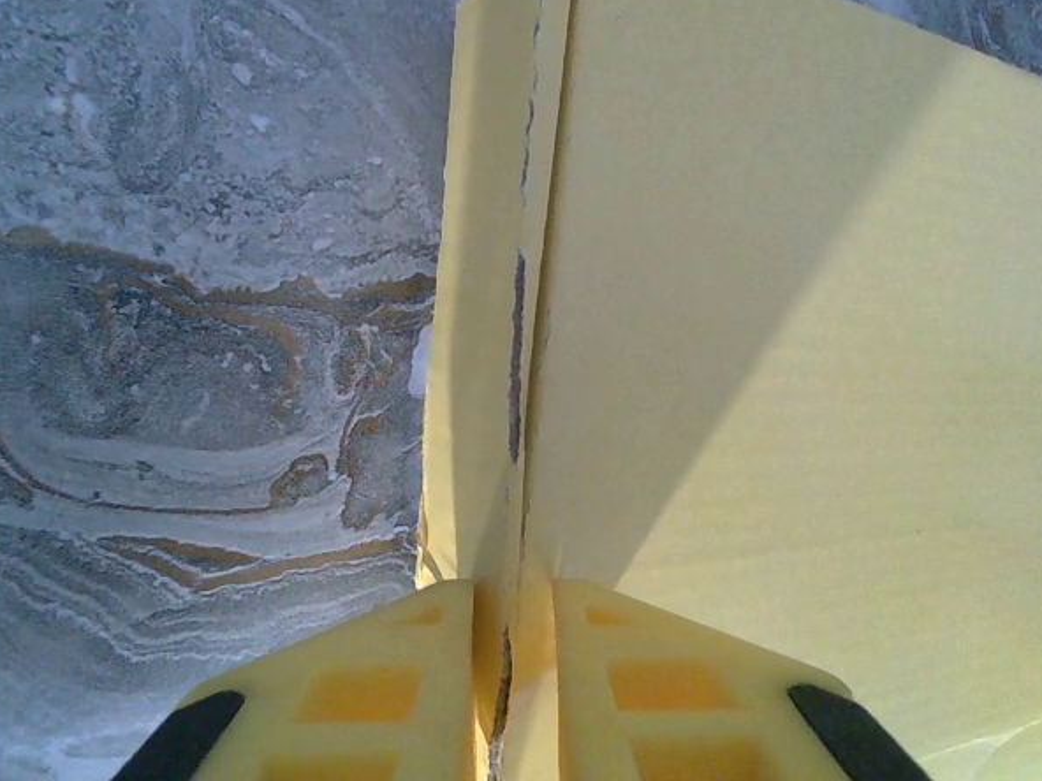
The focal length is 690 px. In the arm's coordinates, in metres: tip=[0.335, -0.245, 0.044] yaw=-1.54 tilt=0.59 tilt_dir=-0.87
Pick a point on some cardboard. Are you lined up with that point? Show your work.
Cardboard: pixel (785, 359)
Going straight down, the gripper lands at: (509, 619)
Gap right in the image: about 0.045 m
Gap up in the image: about 0.034 m
Image right, in the arm's axes = (cos(yaw), sin(yaw)) = (cos(-1.54), sin(-1.54)) = (0.031, -1.000)
Image up, in the arm's axes = (-sin(yaw), cos(yaw)) = (1.000, 0.031)
Move = gap right * image right + gap up * image up = 0.045 * (0.031, -1.000) + 0.034 * (1.000, 0.031) = (0.035, -0.044) m
Target = tip + move = (0.335, -0.245) + (0.035, -0.044) = (0.370, -0.289) m
Length of the move = sqrt(0.035^2 + (-0.044)^2) = 0.056 m
Lined up (within 0.02 m)? 0.056 >= 0.02, so no
